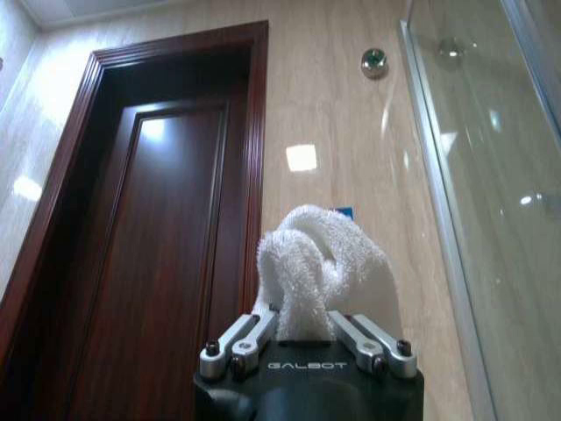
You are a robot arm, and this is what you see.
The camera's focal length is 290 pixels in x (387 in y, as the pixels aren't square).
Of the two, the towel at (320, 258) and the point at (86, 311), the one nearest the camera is the towel at (320, 258).
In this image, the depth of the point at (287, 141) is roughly 985mm.
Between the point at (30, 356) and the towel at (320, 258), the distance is 1136mm.
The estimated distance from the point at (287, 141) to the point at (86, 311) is 836mm.
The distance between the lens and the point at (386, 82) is 1015mm.
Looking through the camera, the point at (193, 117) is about 1236mm away.
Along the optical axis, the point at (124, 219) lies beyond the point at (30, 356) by 198mm.
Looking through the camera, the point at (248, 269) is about 821mm away.
